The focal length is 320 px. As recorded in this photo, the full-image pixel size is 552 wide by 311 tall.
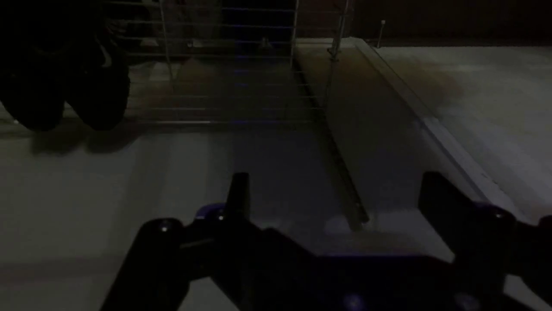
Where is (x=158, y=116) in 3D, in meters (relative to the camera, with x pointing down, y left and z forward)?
(-0.094, 0.280, 0.746)

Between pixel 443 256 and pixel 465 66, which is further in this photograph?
pixel 465 66

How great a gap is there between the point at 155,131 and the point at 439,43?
3.735 ft

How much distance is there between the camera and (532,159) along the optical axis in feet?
2.348

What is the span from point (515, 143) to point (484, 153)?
0.109 metres

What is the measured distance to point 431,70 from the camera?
1.048 metres

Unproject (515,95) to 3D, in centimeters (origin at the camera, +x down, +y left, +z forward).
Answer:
(-18.6, -71.9, 95.8)

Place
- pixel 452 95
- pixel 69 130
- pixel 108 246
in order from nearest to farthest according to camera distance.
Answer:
pixel 108 246 → pixel 69 130 → pixel 452 95

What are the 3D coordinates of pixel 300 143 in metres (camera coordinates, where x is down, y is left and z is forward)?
(-0.030, -0.050, 0.700)

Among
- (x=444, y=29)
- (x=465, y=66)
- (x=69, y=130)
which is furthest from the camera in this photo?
(x=444, y=29)

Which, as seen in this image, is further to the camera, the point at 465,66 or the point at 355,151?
the point at 465,66

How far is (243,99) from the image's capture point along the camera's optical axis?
834 millimetres

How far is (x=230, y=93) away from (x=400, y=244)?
568mm

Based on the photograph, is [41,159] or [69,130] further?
[69,130]

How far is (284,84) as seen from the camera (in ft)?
3.005

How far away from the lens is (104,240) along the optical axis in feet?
1.603

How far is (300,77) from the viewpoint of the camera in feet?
3.112

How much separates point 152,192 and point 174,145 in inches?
5.35

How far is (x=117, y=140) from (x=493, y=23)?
1.458 meters

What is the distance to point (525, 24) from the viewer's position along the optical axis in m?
1.319

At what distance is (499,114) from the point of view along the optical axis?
2.818 ft

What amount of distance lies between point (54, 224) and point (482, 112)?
1006mm

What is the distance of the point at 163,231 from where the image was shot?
10.5 centimetres
